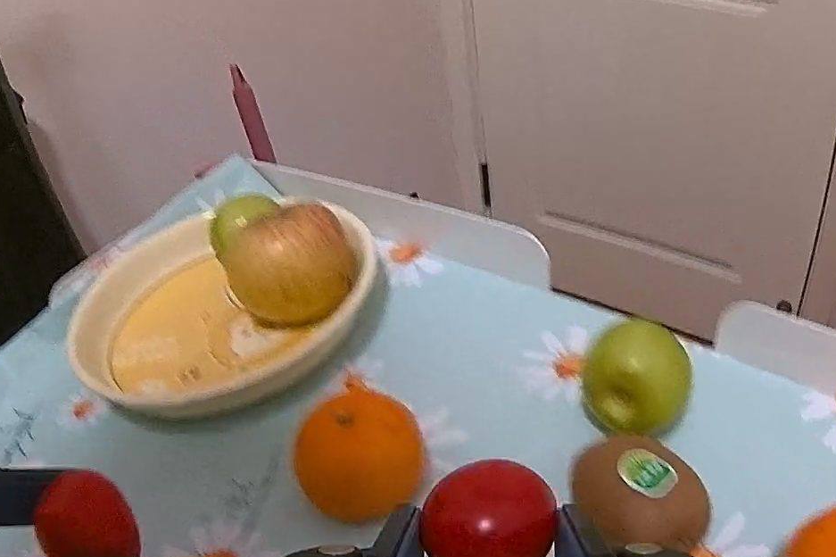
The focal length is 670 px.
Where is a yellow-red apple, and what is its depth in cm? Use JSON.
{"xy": [290, 265], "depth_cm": 34.4}
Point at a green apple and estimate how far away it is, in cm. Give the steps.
Pixel: (636, 374)
Edge pixels: (579, 374), (692, 380)
Size in pixels = sqrt((692 - 579)^2 + (380 - 374)^2) = 113 px
Physical size ≈ 5.1 cm
Depth = focal length * physical size / size in pixels = 670 * 5.1 / 113 = 30.2 cm
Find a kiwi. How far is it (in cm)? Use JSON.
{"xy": [641, 494], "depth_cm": 24.4}
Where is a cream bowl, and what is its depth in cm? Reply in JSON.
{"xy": [119, 314], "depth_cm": 39.9}
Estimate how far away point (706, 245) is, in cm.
129.8
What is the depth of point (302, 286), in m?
0.351
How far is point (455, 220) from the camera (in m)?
0.402
